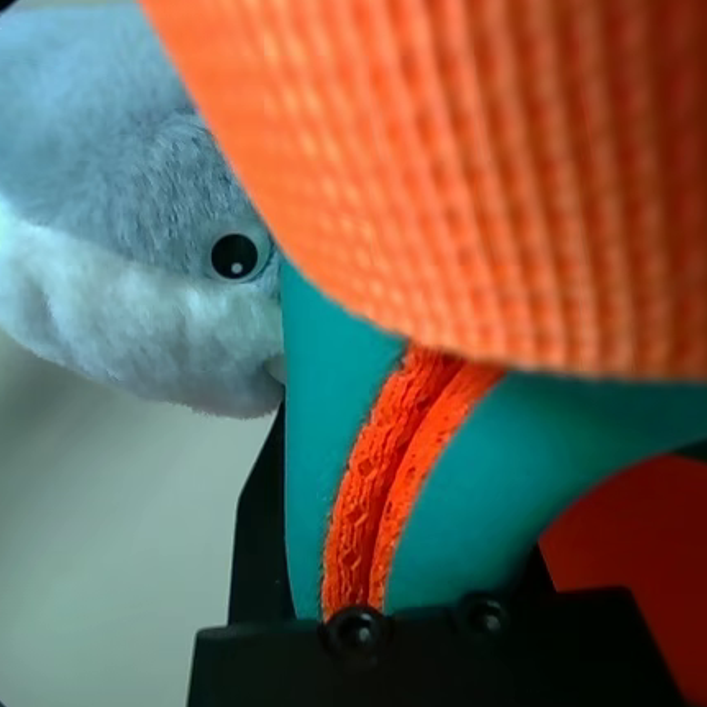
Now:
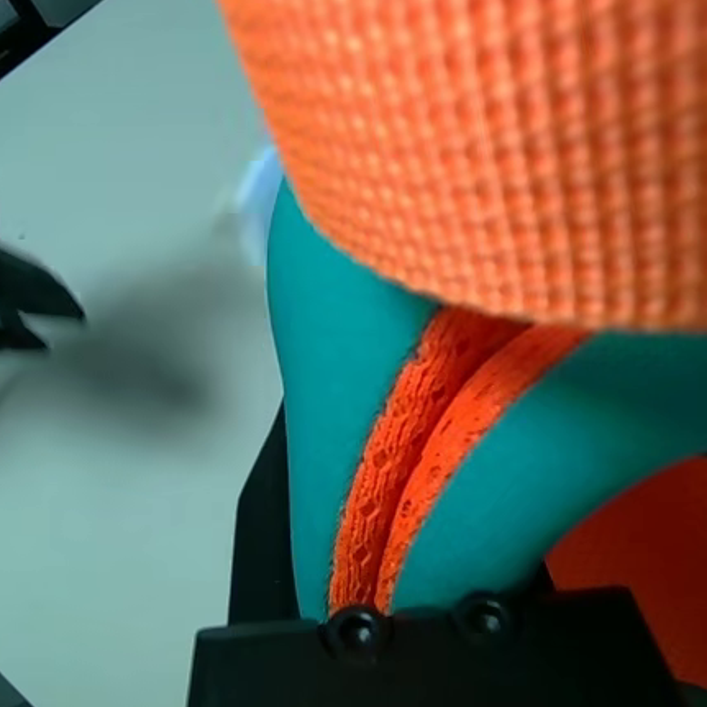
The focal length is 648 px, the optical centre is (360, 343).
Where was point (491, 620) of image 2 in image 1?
on the gripper
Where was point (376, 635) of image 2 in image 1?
on the gripper
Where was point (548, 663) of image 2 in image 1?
on the gripper
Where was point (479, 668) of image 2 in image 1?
on the gripper
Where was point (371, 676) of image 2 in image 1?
on the gripper
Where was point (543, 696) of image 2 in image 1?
on the gripper
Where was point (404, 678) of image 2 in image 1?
on the gripper
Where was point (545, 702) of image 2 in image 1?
on the gripper
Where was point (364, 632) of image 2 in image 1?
on the gripper
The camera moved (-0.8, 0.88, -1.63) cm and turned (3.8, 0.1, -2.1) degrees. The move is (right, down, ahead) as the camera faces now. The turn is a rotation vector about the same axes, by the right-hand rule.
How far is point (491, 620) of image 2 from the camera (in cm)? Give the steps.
Same point in image 1: it moves with the camera, so can't triangulate
Depth ≈ 7.1 cm
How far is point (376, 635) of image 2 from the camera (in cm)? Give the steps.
Same point in image 1: it moves with the camera, so can't triangulate
Depth ≈ 7.0 cm
